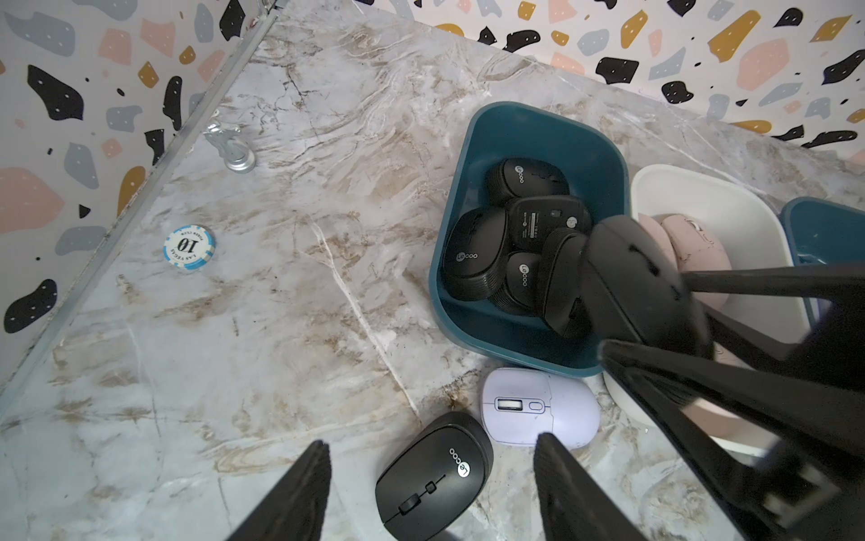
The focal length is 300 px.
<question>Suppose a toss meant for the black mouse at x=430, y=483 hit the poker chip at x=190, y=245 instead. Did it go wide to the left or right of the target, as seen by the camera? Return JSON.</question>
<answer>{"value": "left"}</answer>
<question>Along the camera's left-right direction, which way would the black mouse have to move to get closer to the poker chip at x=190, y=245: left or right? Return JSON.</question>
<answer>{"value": "left"}</answer>
